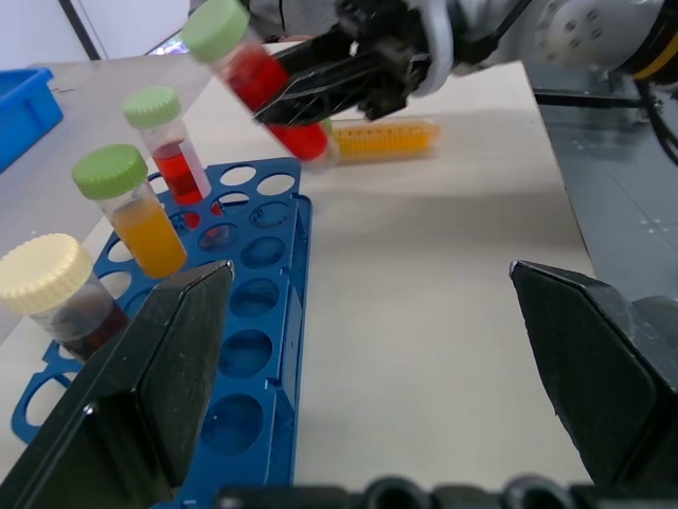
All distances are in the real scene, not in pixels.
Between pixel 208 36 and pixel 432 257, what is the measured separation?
19.1cm

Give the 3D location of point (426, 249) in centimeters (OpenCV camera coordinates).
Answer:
(6.2, -0.4, 29.6)

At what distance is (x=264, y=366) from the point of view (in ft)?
0.69

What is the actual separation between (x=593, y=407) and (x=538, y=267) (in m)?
0.03

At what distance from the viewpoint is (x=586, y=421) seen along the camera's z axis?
0.242ft

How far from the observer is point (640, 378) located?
6.1 cm

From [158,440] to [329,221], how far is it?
10.84 inches

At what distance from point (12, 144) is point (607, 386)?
0.59 metres

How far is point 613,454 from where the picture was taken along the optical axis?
67mm

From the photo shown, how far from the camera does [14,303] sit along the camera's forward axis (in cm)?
16.0

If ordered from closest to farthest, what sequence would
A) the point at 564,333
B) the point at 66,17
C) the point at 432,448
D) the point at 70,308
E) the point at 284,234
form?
the point at 564,333
the point at 70,308
the point at 432,448
the point at 284,234
the point at 66,17

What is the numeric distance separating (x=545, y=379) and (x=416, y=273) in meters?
0.20

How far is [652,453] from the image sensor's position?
0.06 metres

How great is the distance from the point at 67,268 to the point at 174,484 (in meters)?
0.13

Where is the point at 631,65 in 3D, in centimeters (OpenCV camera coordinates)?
(17.7, -11.5, 24.9)

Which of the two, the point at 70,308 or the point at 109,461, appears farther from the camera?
the point at 70,308

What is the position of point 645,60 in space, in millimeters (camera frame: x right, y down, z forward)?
(181, -115, 242)

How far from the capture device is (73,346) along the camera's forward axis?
0.606ft

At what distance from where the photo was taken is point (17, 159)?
0.49m

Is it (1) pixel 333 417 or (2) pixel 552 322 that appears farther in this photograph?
(1) pixel 333 417

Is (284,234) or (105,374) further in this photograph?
(284,234)

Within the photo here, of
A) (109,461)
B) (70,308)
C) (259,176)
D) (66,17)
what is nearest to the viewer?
(109,461)

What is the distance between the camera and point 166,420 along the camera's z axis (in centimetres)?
6.5
